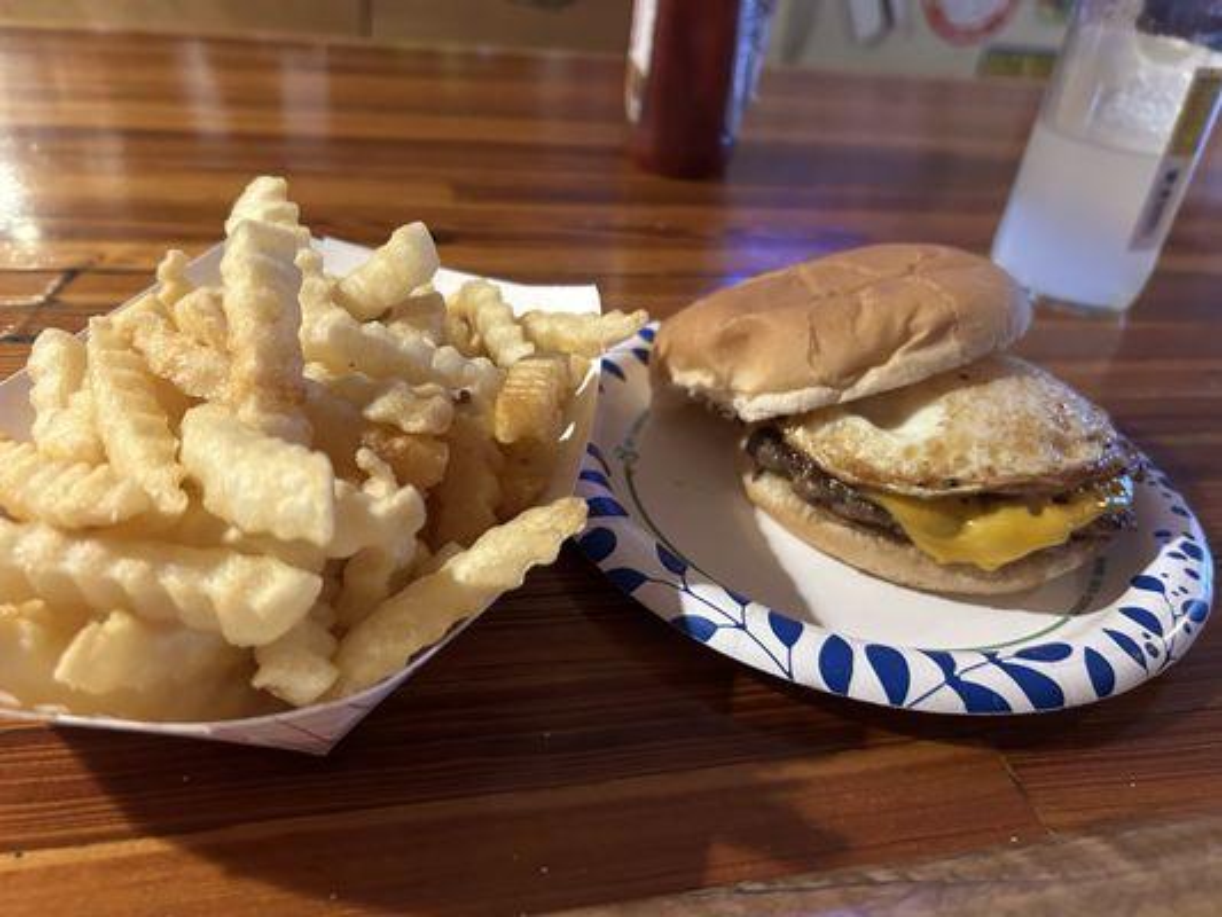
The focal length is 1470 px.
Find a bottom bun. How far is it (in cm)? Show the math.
Pixel: (899, 551)
Edges: (748, 496), (1074, 569)
Size in pixels = √((1074 − 748)² + (569 − 496)²) = 334 px
True size ≈ 9.5 cm
Depth = focal length × true size ÷ size in pixels = 1470 × 9.5 ÷ 334 = 41.8 cm
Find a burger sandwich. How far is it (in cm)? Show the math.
Pixel: (906, 420)
Edges: (691, 306), (1117, 530)
Size in pixels = √((1117 − 691)² + (530 − 306)²) = 481 px
True size ≈ 14.0 cm
Depth = focal length × true size ÷ size in pixels = 1470 × 14.0 ÷ 481 = 42.8 cm
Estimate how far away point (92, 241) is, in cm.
54.0
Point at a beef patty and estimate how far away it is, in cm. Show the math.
Pixel: (854, 500)
Edges: (748, 455), (1129, 528)
Size in pixels = √((1129 − 748)² + (528 − 455)²) = 388 px
True size ≈ 11.4 cm
Depth = focal length × true size ÷ size in pixels = 1470 × 11.4 ÷ 388 = 43.2 cm
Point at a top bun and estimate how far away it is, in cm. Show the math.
Pixel: (842, 328)
Edges: (659, 365), (1025, 296)
Size in pixels = √((1025 − 659)² + (365 − 296)²) = 372 px
True size ≈ 11.1 cm
Depth = focal length × true size ÷ size in pixels = 1470 × 11.1 ÷ 372 = 43.9 cm
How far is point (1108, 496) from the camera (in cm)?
42.1
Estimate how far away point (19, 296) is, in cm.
49.2
